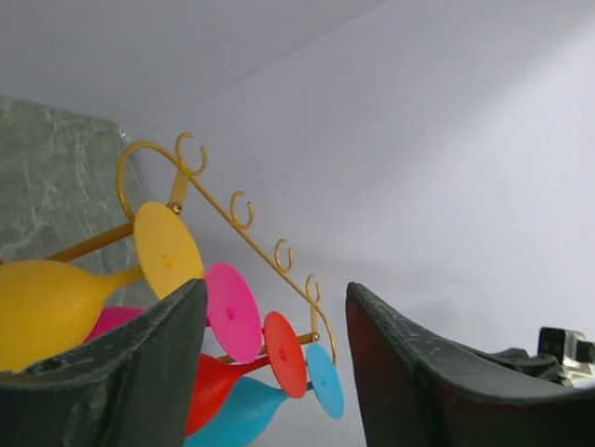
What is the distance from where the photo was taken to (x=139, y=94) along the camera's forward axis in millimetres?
731

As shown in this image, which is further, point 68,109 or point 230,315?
point 68,109

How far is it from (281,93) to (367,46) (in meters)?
0.165

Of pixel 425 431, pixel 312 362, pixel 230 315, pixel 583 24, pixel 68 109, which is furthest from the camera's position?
pixel 68 109

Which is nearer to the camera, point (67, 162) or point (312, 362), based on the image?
point (312, 362)

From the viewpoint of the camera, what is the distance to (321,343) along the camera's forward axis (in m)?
0.770

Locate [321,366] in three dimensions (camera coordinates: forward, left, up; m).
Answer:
(0.415, -0.024, -0.141)

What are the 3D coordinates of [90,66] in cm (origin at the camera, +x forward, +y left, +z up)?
(60.8, 30.4, 23.0)

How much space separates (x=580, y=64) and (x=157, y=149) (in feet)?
2.139

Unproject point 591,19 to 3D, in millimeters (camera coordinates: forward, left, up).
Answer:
(636, -426, 295)

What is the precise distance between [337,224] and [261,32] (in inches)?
13.35

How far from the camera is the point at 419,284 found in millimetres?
729

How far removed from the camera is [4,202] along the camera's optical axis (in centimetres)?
53.4

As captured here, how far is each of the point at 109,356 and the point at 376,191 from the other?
68.0 centimetres

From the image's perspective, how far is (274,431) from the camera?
810mm

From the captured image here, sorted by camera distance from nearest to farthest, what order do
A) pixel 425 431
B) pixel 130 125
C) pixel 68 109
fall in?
1. pixel 425 431
2. pixel 68 109
3. pixel 130 125

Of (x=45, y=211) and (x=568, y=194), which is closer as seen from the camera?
(x=45, y=211)

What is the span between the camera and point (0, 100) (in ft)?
1.924

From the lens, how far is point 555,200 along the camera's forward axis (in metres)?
0.673

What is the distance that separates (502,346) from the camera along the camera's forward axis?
2.327 ft

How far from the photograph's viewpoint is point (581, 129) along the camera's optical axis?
0.656 metres

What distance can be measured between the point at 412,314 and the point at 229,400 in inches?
16.38

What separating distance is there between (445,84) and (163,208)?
57.6 centimetres
